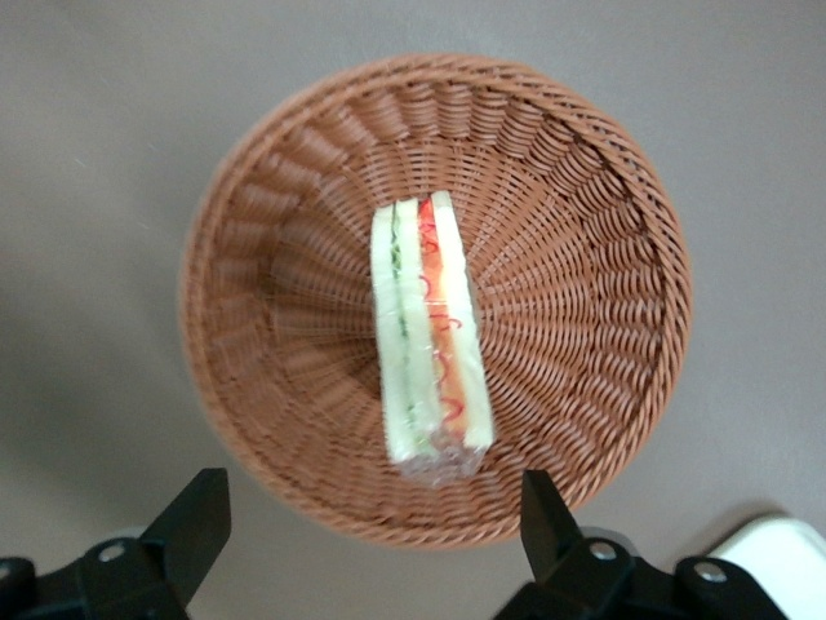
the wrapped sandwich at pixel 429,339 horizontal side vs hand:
Right.
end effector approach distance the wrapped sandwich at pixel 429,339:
3 inches.
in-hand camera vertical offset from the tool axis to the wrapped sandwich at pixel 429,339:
1 inch up.
